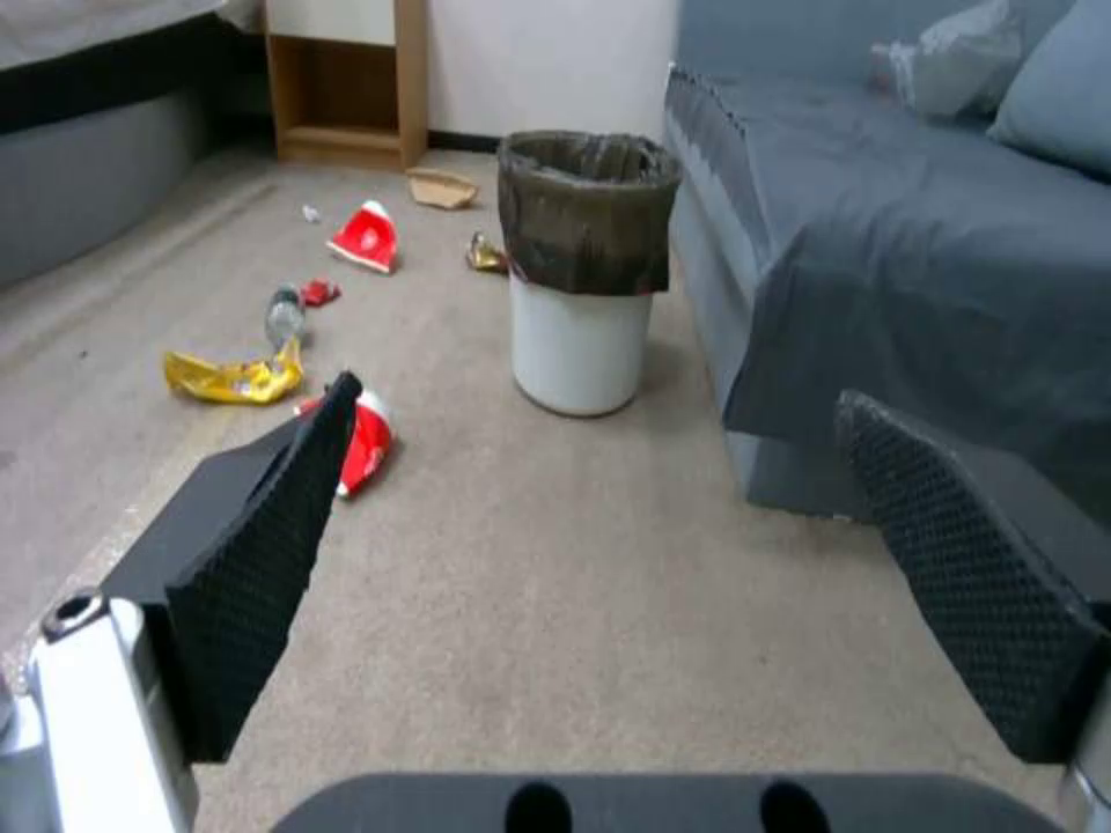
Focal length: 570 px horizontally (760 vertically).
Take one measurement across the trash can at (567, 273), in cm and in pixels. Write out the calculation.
Actual size ~ 21.3 cm
Edges: (510, 273), (668, 273)
Apparent size = 668 - 510 = 158 px
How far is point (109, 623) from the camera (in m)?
0.067
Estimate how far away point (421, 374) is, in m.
0.872
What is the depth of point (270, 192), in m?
1.437
